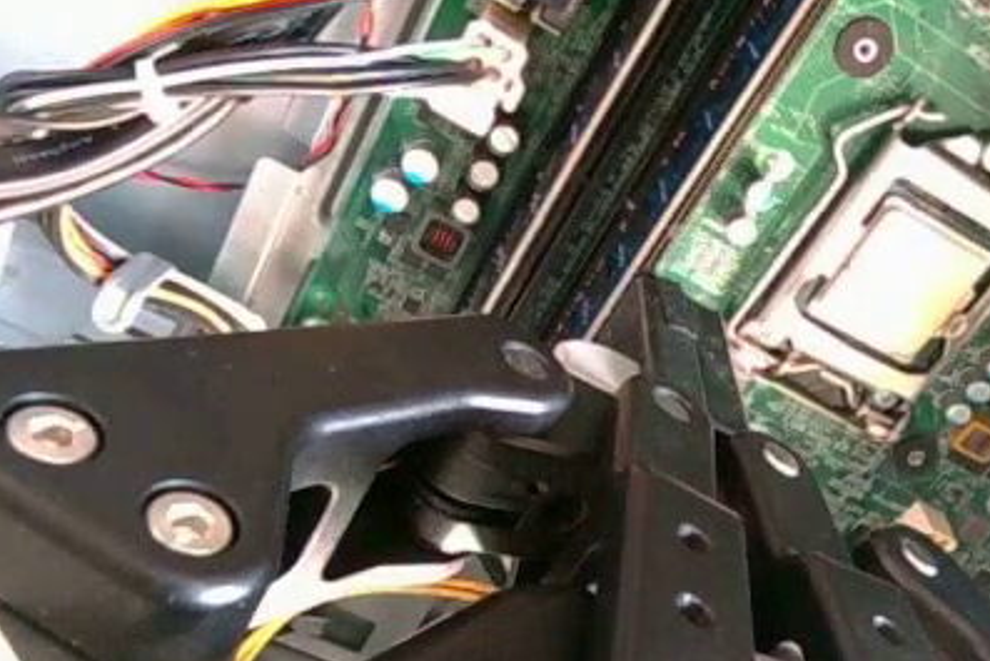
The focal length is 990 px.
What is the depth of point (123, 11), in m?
0.216
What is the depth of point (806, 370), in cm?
24.2
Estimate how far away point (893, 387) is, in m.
0.242
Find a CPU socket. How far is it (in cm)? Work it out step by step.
Position in the image: (908, 250)
Edge pixels: (793, 393), (981, 166)
Apparent size = √((981 - 793)² + (393 - 166)²) = 295 px
Actual size ≈ 6.8 cm
Distance from the camera = focal length · actual size / apparent size = 990 · 6.8 / 295 = 22.8 cm
